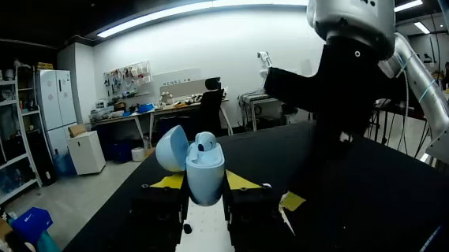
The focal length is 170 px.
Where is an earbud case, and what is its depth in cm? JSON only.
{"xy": [204, 172], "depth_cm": 9.0}
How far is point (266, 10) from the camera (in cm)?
285.8
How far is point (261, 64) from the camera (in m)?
2.814
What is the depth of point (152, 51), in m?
3.077
